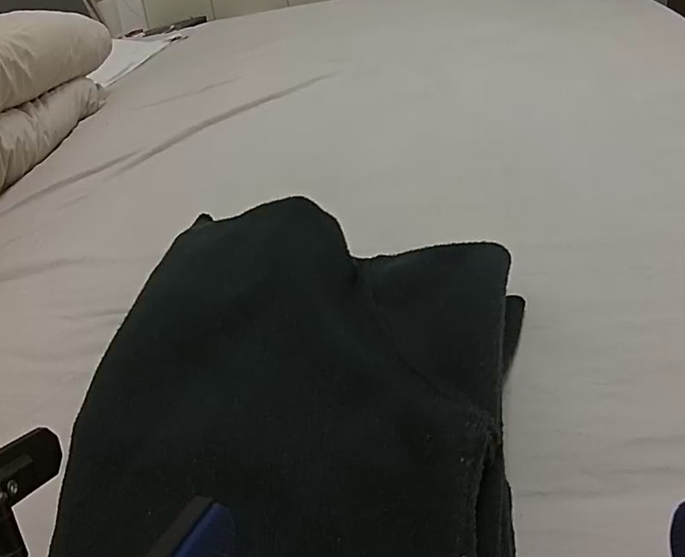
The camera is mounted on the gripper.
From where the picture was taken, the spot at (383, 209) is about 20.3 in away.
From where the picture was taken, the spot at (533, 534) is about 9.8 in away.
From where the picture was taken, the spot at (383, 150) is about 24.2 in away.
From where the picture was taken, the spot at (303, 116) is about 29.4 in away.
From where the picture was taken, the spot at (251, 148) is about 27.4 in away.
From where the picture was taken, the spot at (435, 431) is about 11.9 in away.
